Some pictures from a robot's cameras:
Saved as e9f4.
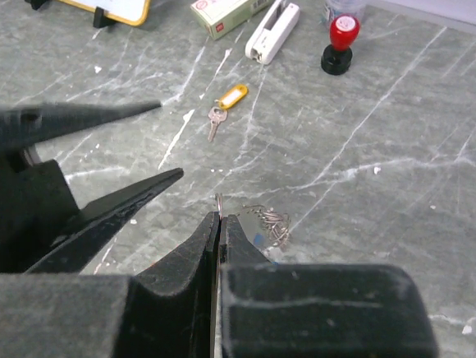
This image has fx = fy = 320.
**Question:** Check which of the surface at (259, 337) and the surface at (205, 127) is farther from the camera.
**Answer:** Checking the surface at (259, 337) against the surface at (205, 127), the farther from the camera turns out to be the surface at (205, 127).

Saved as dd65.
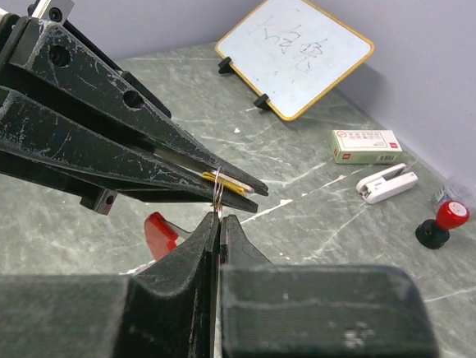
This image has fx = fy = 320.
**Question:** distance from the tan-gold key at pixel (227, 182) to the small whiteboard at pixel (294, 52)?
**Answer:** From the tan-gold key at pixel (227, 182) to the small whiteboard at pixel (294, 52) it is 56.8 centimetres.

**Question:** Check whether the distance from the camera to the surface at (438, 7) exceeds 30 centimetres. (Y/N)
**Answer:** Y.

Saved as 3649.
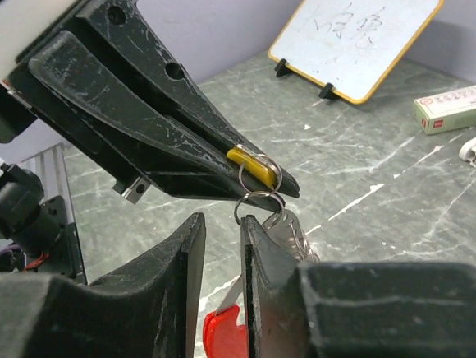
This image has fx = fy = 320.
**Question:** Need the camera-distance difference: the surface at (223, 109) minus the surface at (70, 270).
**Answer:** The distance from the camera to the surface at (223, 109) exceeds that to the surface at (70, 270) by 21.8 centimetres.

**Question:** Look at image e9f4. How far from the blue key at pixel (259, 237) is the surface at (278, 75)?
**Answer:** The actual distance between the surface at (278, 75) and the blue key at pixel (259, 237) is close to 23.6 centimetres.

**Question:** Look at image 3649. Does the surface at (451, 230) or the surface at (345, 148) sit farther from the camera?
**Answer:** Of the surface at (451, 230) and the surface at (345, 148), the one with the larger depth is the surface at (345, 148).

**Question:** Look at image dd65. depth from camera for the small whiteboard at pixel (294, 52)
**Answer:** The z-distance from the camera to the small whiteboard at pixel (294, 52) is 65.1 centimetres.

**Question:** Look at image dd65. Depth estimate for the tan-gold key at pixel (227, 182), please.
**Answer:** The tan-gold key at pixel (227, 182) has a depth from the camera of 15.9 centimetres.

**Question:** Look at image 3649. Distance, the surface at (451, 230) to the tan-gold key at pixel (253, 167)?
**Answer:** A string stretched from the surface at (451, 230) to the tan-gold key at pixel (253, 167) would measure 35.9 centimetres.

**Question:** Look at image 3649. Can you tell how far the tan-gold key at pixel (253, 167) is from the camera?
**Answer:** The tan-gold key at pixel (253, 167) is at a depth of 14.2 centimetres.

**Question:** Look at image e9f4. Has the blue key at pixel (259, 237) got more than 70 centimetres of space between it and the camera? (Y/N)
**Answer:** N.

